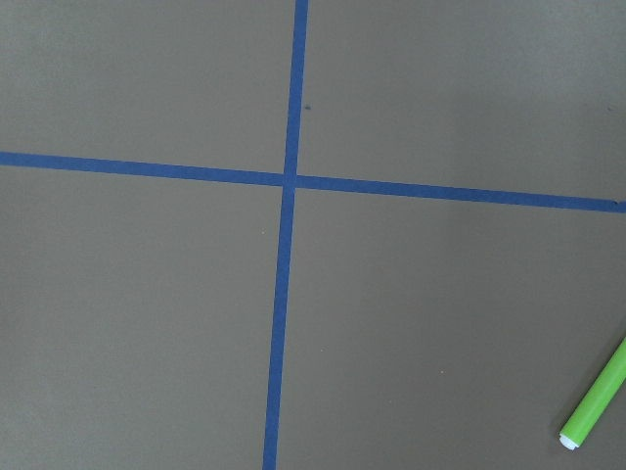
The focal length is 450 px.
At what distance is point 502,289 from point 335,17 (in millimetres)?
256

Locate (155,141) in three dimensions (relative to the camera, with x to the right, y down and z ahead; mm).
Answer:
(-123, -75, 354)

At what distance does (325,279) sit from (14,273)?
9.39 inches

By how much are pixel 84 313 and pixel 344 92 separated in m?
0.266

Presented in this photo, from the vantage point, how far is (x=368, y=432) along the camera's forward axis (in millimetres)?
356

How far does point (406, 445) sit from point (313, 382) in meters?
0.089

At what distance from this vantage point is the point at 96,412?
0.346 metres

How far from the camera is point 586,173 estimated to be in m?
0.370

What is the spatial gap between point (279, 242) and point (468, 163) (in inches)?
6.48

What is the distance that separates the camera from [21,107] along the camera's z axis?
0.350 metres

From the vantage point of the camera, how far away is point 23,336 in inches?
13.59

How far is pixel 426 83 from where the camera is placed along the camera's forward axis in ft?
1.202

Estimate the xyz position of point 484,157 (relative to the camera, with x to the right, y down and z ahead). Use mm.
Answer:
(139, -65, 367)

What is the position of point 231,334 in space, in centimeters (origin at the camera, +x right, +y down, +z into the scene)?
(-6.3, 7.6, 35.3)

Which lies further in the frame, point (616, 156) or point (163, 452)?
point (616, 156)

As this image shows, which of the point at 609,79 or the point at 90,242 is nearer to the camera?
the point at 90,242

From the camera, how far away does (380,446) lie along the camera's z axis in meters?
0.356

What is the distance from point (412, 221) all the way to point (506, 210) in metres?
0.077

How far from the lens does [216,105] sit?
0.357m

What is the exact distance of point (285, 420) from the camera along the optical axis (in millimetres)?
353
